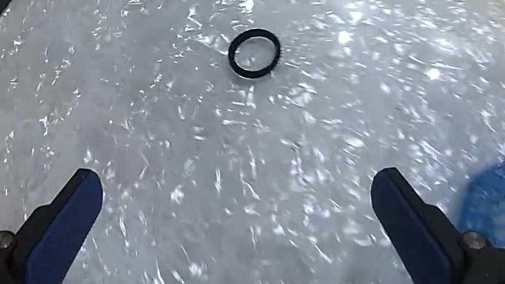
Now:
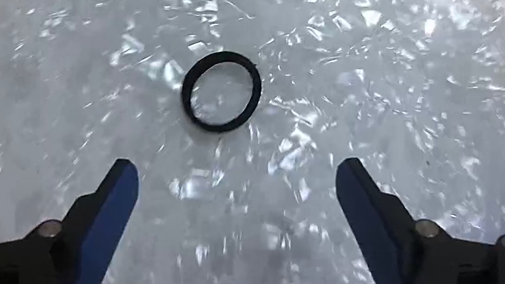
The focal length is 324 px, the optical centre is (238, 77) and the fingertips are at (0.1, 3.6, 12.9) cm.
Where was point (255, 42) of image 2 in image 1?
[277, 26]
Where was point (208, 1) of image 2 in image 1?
[246, 0]
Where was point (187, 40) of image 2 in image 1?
[232, 23]
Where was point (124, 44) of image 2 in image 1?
[187, 23]
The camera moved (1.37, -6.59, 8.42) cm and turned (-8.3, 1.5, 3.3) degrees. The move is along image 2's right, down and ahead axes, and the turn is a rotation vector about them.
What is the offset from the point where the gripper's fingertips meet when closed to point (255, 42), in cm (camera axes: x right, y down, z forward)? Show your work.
Same point in image 1: (277, 26)
Lens distortion: small
With the camera's turn undone = (277, 26) rotated by (8.3, -1.5, -3.3) degrees = (265, -25)
Shift in y = -25 - 42 = -67 px
Pixels from centre = -25 - 77 = -102 px
Depth = (focal length * move down - pixels from centre * move ahead) / shift = (324 * (-6.59) - (-102) * 8.42) / (-67) = (-2135.16 - (-858.84)) / (-67) = -1276.32 / (-67) = 19.0 cm
Right of the camera = (x - centre x) * depth / focal length = (255 - 238) * 19.0 / 324 = 1.0 cm
Down from the camera = (y - centre y) * depth / focal length = (42 - 77) * 19.0 / 324 = -2.1 cm
Offset = (right, down, depth) - fingertips = (1.0, -2.1, 19.0) - (0.1, 3.6, 12.9) = (0.9, -5.7, 6.1) cm
Between the fingers? no
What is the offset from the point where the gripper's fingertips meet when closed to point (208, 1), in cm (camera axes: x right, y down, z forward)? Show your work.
Same point in image 1: (246, 0)
Lens distortion: small
With the camera's turn undone = (246, 0) rotated by (8.3, -1.5, -3.3) degrees = (232, -52)
Shift in y = -52 - 1 = -53 px
Pixels from centre = -52 - 77 = -129 px
Depth = (focal length * move down - pixels from centre * move ahead) / shift = (324 * (-6.59) - (-129) * 8.42) / (-53) = (-2135.16 - (-1086.18)) / (-53) = -1048.98 / (-53) = 19.8 cm
Right of the camera = (x - centre x) * depth / focal length = (208 - 238) * 19.8 / 324 = -1.8 cm
Down from the camera = (y - centre y) * depth / focal length = (1 - 77) * 19.8 / 324 = -4.6 cm
Offset = (right, down, depth) - fingertips = (-1.8, -4.6, 19.8) - (0.1, 3.6, 12.9) = (-1.9, -8.2, 6.9) cm
Between the fingers? no
